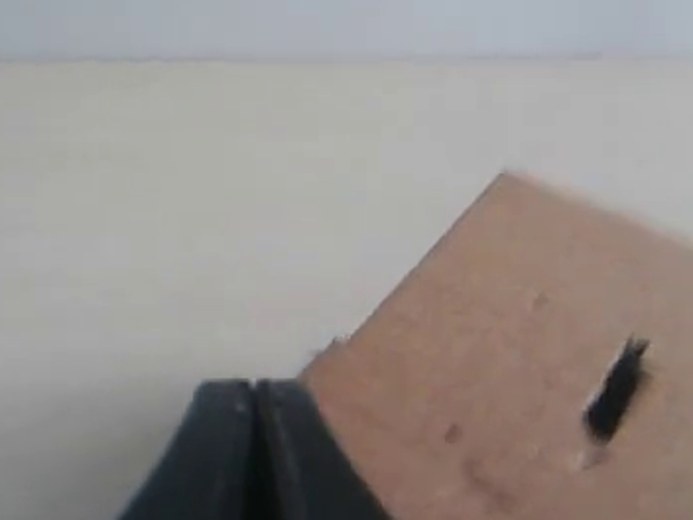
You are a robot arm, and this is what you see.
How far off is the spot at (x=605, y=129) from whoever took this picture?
25.8 inches.
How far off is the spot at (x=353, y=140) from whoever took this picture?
23.6 inches.
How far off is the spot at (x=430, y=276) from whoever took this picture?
11.7 inches.
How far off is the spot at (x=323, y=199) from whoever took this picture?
21.2 inches.
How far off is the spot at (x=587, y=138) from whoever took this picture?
25.1 inches.
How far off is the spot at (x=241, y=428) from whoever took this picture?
4.0 inches.
